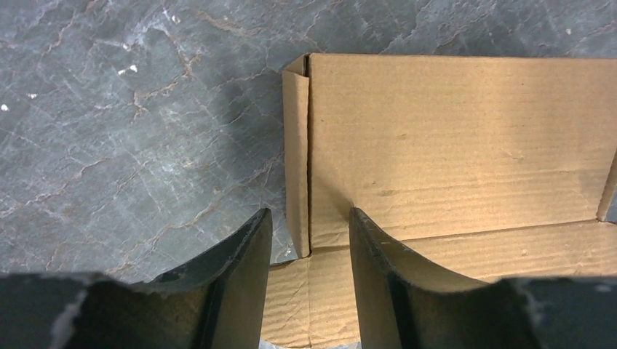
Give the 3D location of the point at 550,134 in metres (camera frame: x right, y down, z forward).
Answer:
(0.119, -0.021, 0.157)

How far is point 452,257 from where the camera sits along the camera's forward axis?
16.4 cm

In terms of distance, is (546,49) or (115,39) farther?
(546,49)

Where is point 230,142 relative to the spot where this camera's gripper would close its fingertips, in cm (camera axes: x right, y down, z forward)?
(-4.4, -3.7, 2.5)

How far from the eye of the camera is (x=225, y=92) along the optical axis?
166 millimetres

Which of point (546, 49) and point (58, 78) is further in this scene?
point (546, 49)

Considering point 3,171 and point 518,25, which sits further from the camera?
point 518,25

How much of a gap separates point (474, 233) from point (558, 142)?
63mm

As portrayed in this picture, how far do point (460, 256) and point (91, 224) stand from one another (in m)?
0.201

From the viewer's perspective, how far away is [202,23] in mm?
153

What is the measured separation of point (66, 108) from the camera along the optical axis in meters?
0.152

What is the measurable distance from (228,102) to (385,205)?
0.097 m

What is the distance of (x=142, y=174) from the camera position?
16.9 cm

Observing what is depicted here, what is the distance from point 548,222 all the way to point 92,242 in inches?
10.06

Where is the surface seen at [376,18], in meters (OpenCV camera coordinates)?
(0.034, -0.085, 0.170)

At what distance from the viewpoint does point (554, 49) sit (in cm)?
20.0

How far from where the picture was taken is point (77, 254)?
17.5 cm

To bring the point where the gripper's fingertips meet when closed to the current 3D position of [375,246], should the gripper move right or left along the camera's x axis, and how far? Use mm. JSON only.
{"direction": "right", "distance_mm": 21}

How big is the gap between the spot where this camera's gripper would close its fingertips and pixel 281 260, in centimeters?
7.0

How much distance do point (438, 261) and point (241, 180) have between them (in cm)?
11.6

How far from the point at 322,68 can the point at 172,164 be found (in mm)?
99

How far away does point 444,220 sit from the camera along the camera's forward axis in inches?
6.26

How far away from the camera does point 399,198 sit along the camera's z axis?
0.492ft

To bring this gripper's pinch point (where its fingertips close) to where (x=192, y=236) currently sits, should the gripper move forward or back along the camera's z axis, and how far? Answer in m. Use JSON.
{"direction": "forward", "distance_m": 0.037}

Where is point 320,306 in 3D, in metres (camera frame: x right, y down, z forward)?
(0.003, 0.063, 0.150)
